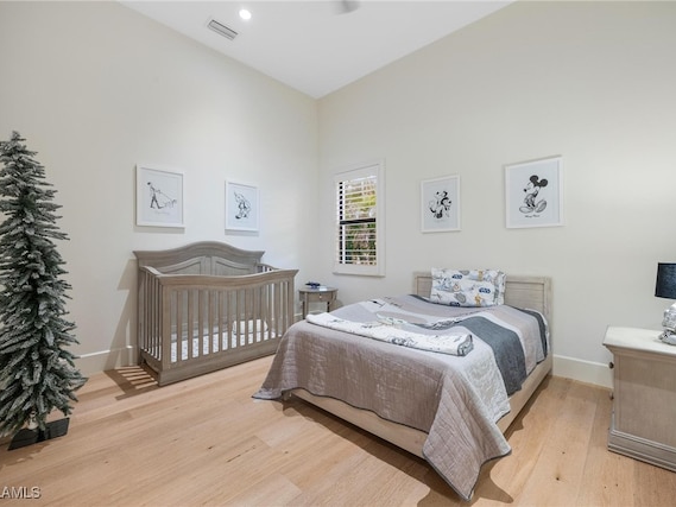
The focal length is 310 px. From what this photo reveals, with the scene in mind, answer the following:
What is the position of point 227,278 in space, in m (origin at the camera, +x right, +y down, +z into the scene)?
(-1.00, 0.23, 2.84)

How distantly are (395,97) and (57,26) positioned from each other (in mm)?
3237

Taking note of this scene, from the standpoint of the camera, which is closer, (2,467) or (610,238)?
(2,467)

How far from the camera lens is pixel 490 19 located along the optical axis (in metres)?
3.04

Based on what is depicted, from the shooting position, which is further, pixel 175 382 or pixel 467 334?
pixel 175 382

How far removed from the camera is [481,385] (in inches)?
60.8

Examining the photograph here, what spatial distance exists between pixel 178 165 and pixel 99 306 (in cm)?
153

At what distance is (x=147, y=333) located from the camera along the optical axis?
2.80m

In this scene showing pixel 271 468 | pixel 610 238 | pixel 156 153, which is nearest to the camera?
pixel 271 468

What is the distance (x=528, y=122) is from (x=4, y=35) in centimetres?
427

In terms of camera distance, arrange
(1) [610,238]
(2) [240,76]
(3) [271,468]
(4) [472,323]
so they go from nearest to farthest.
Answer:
1. (3) [271,468]
2. (4) [472,323]
3. (1) [610,238]
4. (2) [240,76]

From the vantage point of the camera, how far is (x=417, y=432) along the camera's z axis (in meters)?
1.53

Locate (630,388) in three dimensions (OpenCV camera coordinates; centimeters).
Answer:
(155, 72, 166)

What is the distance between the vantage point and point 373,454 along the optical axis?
5.54 feet

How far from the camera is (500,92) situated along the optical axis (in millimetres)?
2995

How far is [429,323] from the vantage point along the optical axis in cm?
227

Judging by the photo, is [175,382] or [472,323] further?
[175,382]

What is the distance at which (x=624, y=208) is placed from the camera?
2.38 metres

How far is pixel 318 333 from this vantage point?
82.1 inches

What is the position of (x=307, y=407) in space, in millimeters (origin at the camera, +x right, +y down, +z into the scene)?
(-216, 1077, 2182)

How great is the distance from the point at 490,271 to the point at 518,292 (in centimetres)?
30

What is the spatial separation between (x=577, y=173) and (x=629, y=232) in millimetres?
582

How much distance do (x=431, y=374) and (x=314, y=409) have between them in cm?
104
